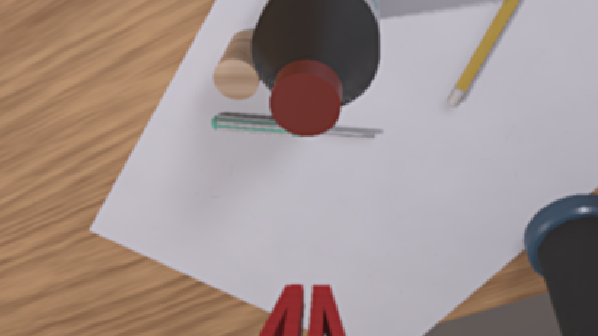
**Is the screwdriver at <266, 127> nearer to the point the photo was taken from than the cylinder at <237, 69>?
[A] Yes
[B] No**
B

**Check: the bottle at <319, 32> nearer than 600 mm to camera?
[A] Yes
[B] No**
A

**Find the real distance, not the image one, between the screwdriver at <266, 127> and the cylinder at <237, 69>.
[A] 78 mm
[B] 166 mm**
A

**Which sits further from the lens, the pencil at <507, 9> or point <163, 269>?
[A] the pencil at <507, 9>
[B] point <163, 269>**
B

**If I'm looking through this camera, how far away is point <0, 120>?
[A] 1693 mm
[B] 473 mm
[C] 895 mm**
B

